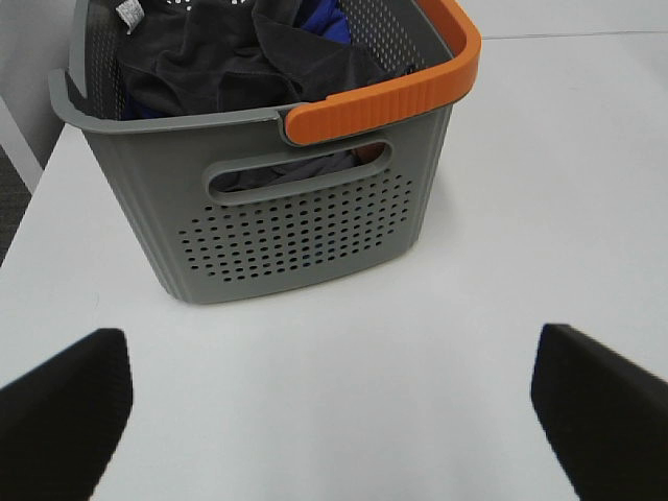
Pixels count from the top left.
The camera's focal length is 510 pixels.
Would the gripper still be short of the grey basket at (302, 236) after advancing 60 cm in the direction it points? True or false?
False.
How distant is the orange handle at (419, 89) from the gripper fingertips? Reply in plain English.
The distance from the fingertips to the orange handle at (419, 89) is 21.7 cm.
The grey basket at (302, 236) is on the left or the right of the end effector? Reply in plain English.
For alignment with the grey basket at (302, 236), the direction of travel is left.
